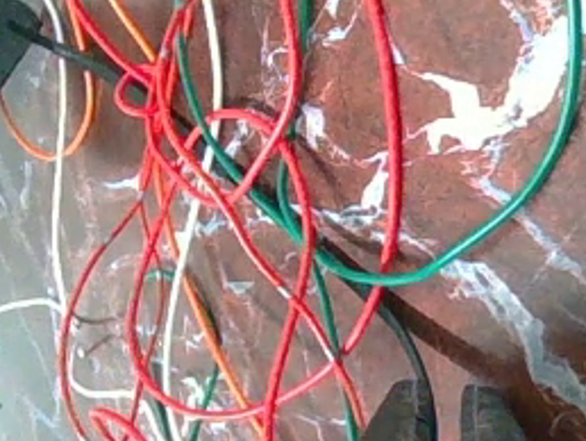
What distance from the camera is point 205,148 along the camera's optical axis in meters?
0.220

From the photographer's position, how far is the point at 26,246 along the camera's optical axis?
0.398 m

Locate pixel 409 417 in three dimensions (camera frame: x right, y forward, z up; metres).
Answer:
(0.016, 0.118, -0.026)

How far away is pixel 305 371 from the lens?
201 mm

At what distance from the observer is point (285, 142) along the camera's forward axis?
0.185m

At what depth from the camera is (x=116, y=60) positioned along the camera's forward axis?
0.797 ft

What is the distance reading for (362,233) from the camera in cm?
17.1

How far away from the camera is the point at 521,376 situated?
0.138 m

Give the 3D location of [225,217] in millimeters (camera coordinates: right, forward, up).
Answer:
(-15, 215, 0)

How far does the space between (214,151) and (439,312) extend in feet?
0.262

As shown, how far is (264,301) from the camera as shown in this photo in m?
0.213

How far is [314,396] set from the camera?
0.200 metres

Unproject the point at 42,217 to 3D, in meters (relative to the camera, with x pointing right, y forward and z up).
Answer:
(-0.095, 0.367, 0.000)

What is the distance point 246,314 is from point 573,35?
4.98 inches

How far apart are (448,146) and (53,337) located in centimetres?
28.0

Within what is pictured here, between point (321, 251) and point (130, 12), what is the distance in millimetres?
103

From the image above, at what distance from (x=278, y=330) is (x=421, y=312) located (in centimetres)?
5.8

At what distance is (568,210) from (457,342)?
0.123 feet
